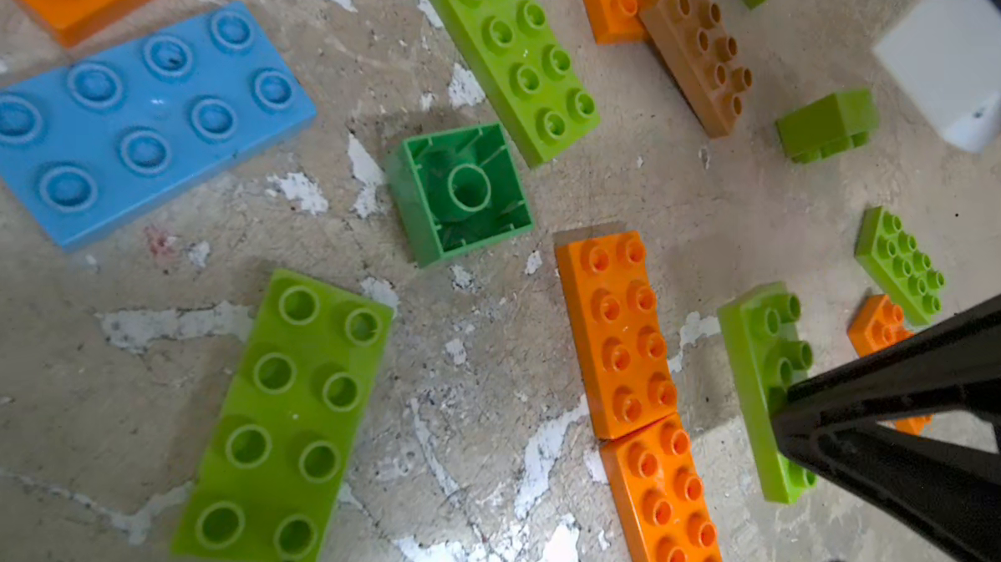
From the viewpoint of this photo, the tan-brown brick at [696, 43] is 21.8 cm away.
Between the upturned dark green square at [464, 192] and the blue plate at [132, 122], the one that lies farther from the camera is the upturned dark green square.
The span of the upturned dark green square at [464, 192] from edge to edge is 3.7 cm.
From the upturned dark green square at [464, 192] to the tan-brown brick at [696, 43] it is 11.5 cm.
